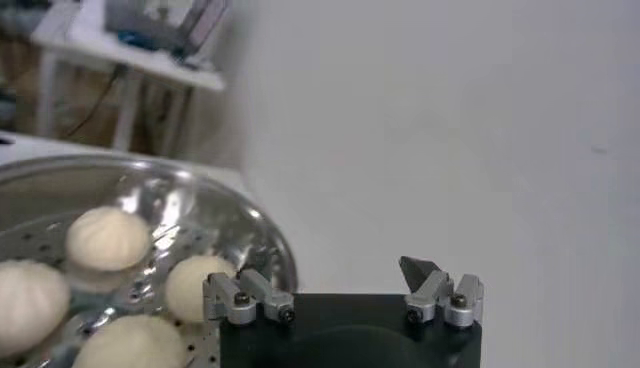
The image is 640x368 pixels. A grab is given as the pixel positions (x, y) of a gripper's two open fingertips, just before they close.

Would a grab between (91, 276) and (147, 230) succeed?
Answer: Yes

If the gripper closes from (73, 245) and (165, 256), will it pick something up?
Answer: No

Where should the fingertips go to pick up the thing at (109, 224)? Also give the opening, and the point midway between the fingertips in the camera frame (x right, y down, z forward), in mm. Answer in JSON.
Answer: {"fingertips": [[56, 242], [156, 248]], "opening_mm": 90, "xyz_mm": [-227, 61, 350]}

